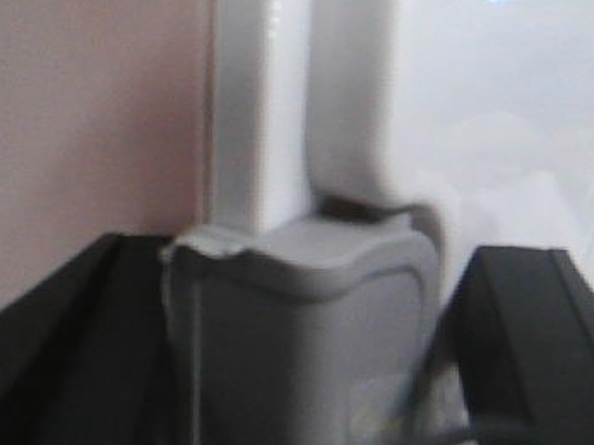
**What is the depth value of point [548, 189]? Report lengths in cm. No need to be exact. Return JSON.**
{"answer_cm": 15}

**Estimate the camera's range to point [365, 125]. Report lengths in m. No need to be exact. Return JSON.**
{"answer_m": 0.10}

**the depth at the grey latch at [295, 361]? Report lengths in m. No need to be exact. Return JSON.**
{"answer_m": 0.09}

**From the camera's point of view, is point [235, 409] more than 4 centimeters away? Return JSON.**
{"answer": true}

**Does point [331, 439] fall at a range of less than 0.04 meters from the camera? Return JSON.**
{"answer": false}

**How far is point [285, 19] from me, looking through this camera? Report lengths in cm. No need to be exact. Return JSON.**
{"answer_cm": 9}

